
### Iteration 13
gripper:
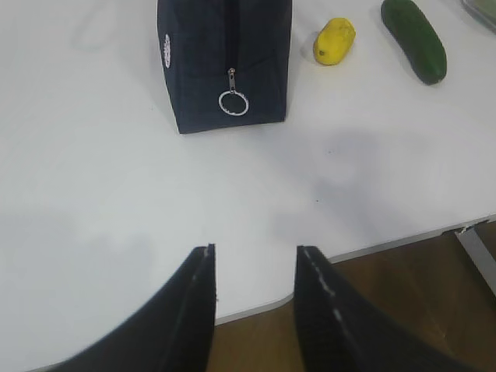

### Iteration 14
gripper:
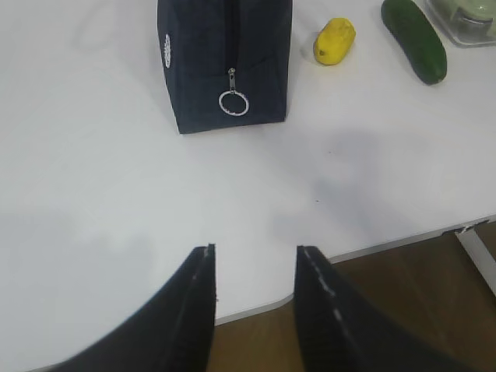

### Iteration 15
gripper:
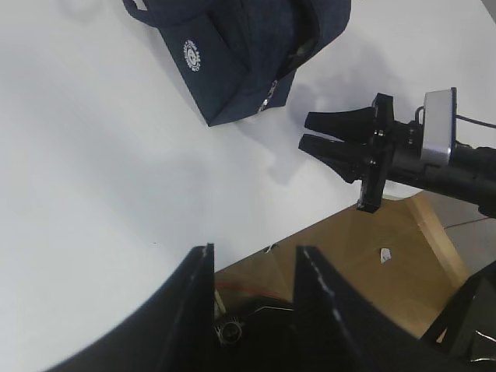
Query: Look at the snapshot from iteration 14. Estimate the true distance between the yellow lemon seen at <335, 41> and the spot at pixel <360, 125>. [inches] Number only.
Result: 4.5
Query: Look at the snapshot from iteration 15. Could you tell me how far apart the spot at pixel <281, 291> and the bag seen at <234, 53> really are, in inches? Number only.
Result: 41.0
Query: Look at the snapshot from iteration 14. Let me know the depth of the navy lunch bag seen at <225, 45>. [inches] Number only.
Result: 13.0
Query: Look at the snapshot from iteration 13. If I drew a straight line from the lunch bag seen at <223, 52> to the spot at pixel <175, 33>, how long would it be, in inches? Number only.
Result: 2.0
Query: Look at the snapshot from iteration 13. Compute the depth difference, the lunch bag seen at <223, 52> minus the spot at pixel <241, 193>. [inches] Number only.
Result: -2.0
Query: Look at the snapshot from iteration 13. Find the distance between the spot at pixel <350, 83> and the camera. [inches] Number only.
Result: 18.5
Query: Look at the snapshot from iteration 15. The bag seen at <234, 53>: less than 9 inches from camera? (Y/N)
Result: N
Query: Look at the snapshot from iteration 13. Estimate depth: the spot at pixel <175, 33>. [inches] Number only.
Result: 13.7
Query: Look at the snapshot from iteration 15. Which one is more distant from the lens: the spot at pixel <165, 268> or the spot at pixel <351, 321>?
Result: spot at pixel <165, 268>
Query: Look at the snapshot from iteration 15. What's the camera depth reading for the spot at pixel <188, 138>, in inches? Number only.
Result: 18.9
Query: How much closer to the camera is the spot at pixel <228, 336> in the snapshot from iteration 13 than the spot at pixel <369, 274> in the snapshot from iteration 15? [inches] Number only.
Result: 41.8
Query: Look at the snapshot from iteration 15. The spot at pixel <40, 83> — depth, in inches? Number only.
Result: 17.4
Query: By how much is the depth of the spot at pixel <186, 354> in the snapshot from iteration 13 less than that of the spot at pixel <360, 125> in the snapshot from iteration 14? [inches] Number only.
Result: 14.0
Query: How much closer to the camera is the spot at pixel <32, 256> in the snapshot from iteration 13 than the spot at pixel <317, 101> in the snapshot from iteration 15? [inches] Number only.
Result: 7.6
